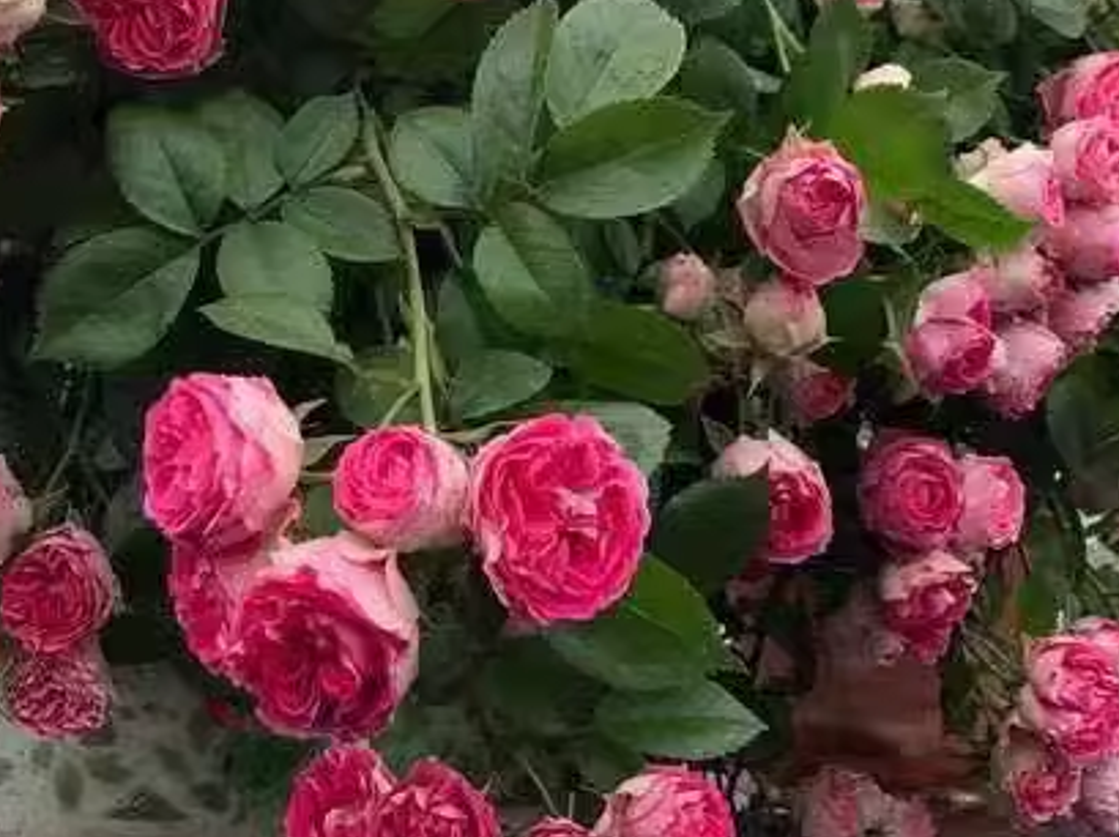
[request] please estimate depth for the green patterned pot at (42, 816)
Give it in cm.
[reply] 116.3
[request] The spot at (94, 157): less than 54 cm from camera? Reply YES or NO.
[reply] NO.
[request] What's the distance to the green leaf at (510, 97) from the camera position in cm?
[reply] 100.7
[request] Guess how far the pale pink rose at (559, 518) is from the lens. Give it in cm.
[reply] 91.3
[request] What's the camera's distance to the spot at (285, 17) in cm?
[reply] 109.8
